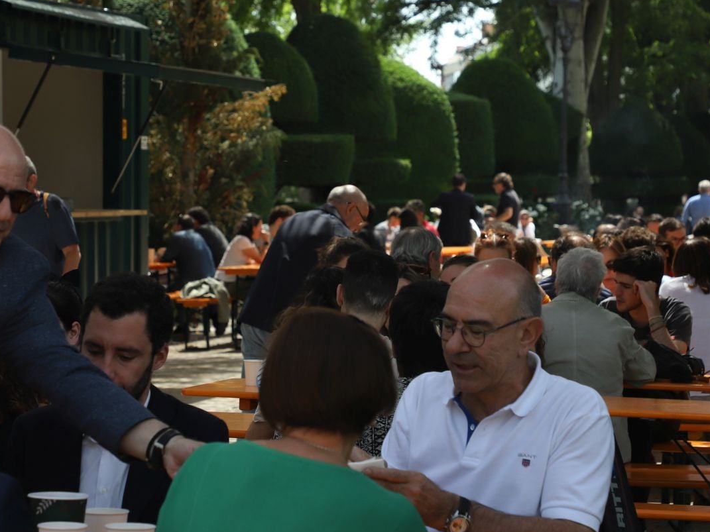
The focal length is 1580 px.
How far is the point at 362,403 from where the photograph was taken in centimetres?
291

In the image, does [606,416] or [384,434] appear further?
[384,434]

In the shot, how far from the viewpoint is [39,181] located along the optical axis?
16.2 meters

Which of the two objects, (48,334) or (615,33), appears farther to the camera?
(615,33)

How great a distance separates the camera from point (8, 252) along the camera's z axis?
13.2 feet

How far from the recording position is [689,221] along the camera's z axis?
24.1 m

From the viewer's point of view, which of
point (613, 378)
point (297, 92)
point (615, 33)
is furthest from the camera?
point (615, 33)

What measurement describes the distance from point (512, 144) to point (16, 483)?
34621mm

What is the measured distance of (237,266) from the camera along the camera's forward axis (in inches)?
678

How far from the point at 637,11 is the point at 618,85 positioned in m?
2.37

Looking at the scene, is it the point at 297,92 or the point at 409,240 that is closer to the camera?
the point at 409,240

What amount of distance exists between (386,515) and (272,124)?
67.2 feet

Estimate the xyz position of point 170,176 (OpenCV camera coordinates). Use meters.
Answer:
(-2.34, -1.13, 20.01)

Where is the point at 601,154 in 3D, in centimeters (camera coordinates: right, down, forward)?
(676, -305, 4345)

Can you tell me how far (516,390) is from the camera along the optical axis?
13.5 feet

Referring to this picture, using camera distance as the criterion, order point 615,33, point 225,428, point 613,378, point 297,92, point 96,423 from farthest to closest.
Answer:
point 615,33, point 297,92, point 613,378, point 225,428, point 96,423

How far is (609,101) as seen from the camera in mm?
45995

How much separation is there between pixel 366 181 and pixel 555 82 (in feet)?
48.6

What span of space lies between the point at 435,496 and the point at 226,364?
1241 centimetres

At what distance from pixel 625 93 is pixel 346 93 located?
22.4 m

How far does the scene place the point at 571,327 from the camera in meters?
7.38

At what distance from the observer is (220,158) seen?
810 inches

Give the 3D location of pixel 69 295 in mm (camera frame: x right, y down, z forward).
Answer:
(-1047, 109, 5795)
